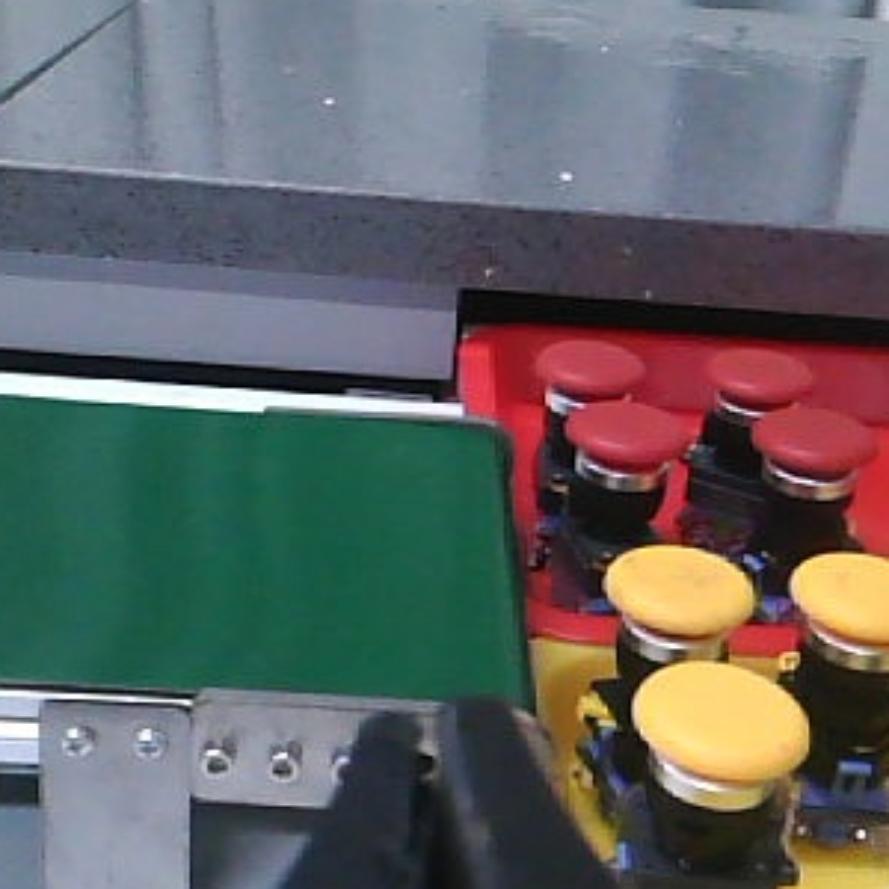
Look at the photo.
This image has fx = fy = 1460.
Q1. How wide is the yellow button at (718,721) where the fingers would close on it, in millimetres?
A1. 37 millimetres

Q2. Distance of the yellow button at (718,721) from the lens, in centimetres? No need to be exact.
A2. 32 centimetres

